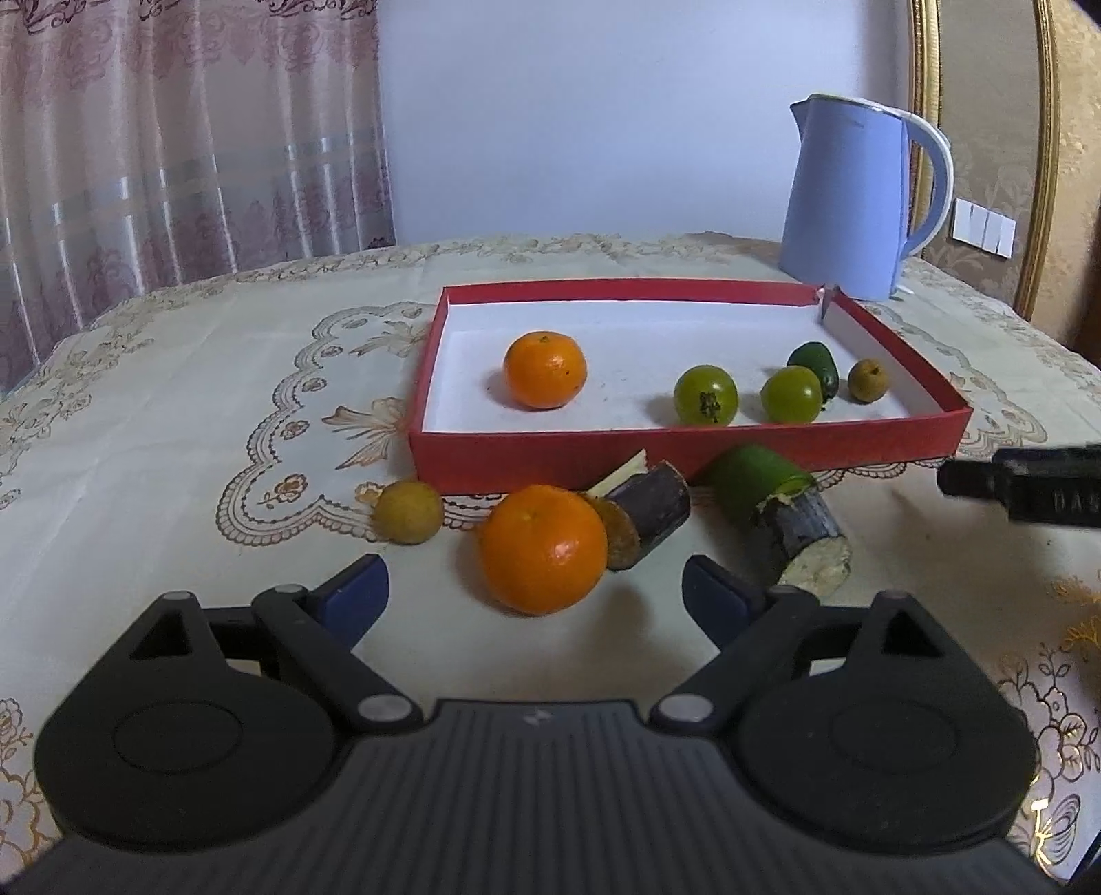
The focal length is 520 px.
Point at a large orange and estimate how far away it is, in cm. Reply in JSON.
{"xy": [545, 549], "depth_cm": 15.5}
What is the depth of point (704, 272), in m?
0.51
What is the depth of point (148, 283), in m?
0.66
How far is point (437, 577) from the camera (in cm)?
18.3
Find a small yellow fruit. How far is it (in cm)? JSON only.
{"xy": [408, 510], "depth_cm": 18.8}
